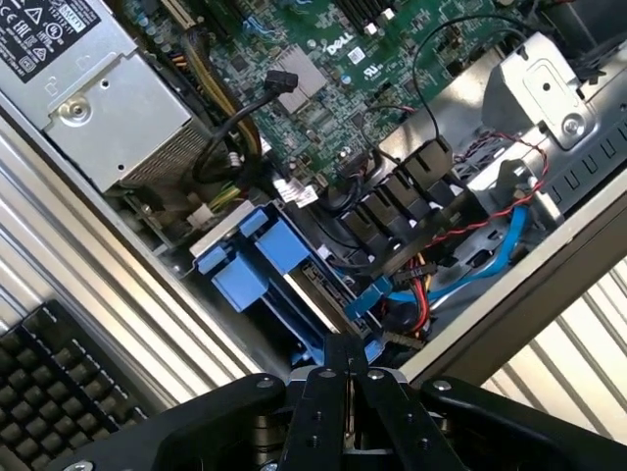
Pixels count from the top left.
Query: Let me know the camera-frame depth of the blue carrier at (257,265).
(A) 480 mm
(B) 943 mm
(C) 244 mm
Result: (C) 244 mm
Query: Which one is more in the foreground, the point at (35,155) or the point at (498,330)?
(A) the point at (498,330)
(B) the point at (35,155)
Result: (A) the point at (498,330)
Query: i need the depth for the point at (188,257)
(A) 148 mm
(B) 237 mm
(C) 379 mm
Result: (B) 237 mm
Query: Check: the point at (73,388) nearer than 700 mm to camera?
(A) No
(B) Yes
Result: (B) Yes
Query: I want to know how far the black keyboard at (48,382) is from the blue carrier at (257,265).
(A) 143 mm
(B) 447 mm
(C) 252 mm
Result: (C) 252 mm
